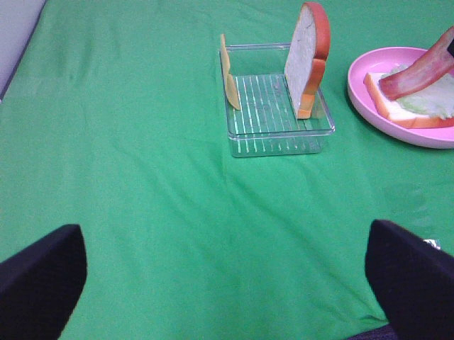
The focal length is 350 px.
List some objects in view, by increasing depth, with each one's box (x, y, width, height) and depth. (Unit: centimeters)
1. ham slice: [379, 26, 75, 75], 45.3 cm
2. bread slice: [284, 2, 47, 117], 46.3 cm
3. bread slice: [364, 73, 90, 55], 48.4 cm
4. pink plate: [348, 47, 106, 102], 57.5 cm

